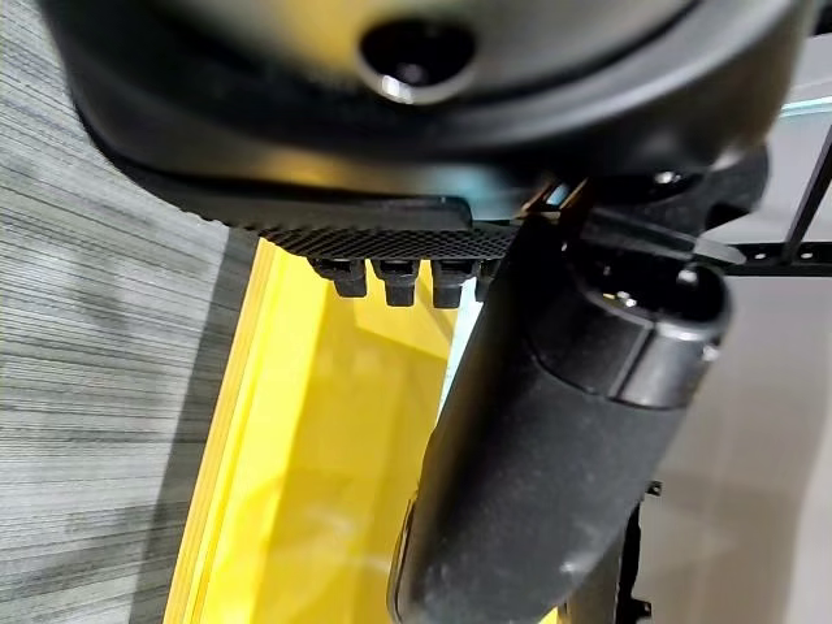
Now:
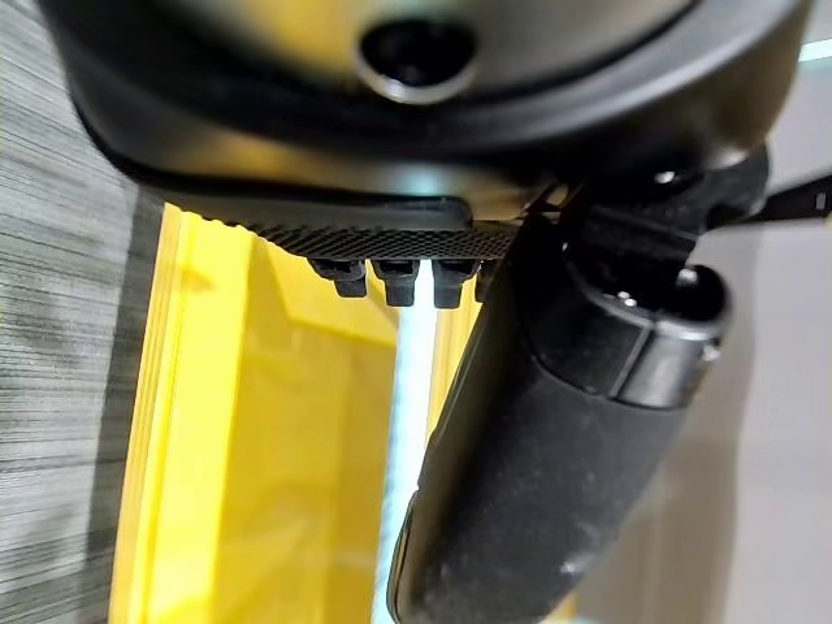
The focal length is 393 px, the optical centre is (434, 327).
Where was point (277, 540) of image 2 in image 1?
[323, 536]
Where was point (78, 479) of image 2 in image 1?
[157, 454]
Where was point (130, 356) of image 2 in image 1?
[217, 349]
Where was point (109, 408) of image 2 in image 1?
[193, 394]
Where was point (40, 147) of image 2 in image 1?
hidden
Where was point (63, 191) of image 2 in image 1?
hidden
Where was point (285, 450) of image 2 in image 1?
[340, 452]
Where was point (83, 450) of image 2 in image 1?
[165, 429]
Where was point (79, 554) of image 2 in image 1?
[148, 524]
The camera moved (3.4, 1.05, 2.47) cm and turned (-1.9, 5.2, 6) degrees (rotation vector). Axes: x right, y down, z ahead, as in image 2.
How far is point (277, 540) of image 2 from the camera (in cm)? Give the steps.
In image 1: (323, 536)
Lens distortion: small
With the camera's turn undone = (323, 536) rotated by (1.9, -5.2, -6) degrees = (308, 537)
Shift in x = 308 - 277 = 31 px
Pixels from centre = 308 - 434 = -126 px
Depth = (focal length * move right - pixels from centre * move ahead) / shift = (393 * 3.4 - (-126) * 2.47) / 31 = (1336.2 - (-311.22)) / 31 = 1647.42 / 31 = 53.1 cm
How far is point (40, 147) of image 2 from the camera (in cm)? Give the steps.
In image 1: hidden, so can't triangulate
Depth by eye: about 44.9 cm
